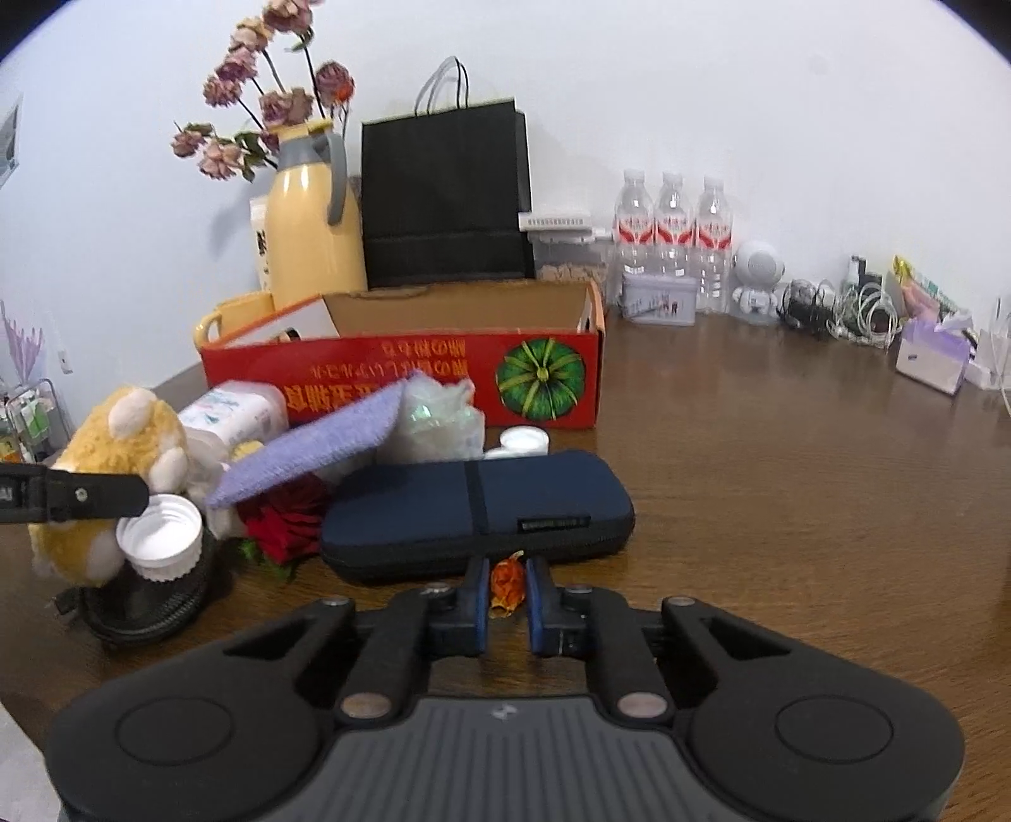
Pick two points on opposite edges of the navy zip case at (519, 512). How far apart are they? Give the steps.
Real span ≈ 13.6 cm
Edge pixels: (322, 527), (631, 504)
Apparent span = √((631 − 322)² + (527 − 504)²) = 310 px
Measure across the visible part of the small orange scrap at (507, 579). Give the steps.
Real span ≈ 2.3 cm
Edge pixels: (507, 558), (507, 616)
Apparent span = 616 − 558 = 58 px
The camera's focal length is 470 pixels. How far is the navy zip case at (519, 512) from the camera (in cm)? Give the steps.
Distance = focal length × real span / apparent span = 470 × 13.6 / 310 = 20.6 cm
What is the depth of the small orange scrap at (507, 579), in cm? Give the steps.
Distance = focal length × real span / apparent span = 470 × 2.3 / 58 = 18.6 cm
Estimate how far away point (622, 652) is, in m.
0.071
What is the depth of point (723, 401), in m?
0.366
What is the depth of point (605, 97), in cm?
57.4
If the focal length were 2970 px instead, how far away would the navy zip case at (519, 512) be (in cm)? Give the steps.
Distance = focal length × real span / apparent span = 2970 × 13.6 / 310 = 130.3 cm
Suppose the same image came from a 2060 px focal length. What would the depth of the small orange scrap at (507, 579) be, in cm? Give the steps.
Distance = focal length × real span / apparent span = 2060 × 2.3 / 58 = 81.7 cm
